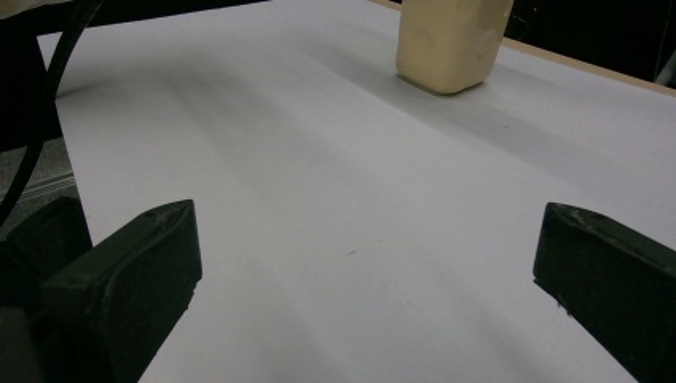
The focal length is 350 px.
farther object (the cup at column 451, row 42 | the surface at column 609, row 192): The cup at column 451, row 42.
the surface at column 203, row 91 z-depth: 0.35 m.
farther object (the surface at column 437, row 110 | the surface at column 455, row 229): The surface at column 437, row 110.
